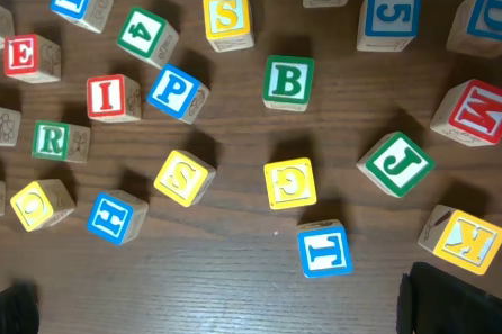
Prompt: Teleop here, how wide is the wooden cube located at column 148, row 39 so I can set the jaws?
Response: ~39 millimeters

